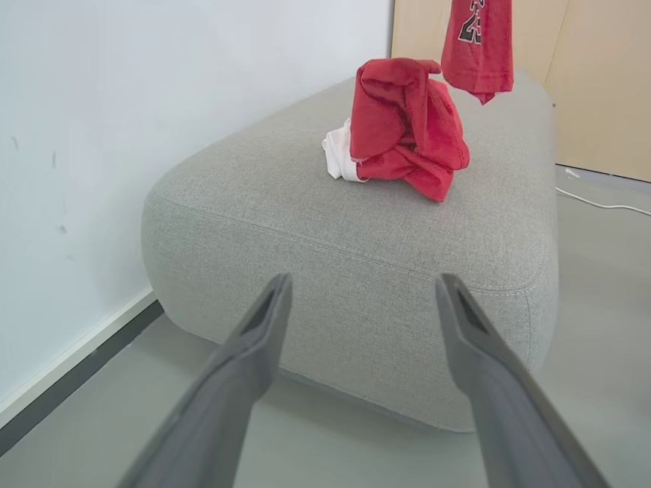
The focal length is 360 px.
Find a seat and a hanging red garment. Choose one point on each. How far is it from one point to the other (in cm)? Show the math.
Seat: pixel (367, 250), depth ~ 39.4 cm
Hanging red garment: pixel (478, 40), depth ~ 27.0 cm
Gap in the image plane ~ 17.4 cm
Depth gap = 39.4 - 27.0 = 12.4 cm
Total distance = sqrt(gap in the image plane**2 + depth gap**2) = sqrt(17.4**2 + 12.4**2) = 21.4 cm
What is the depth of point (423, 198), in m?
0.42
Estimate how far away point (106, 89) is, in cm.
49.2
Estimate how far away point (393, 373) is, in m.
0.43
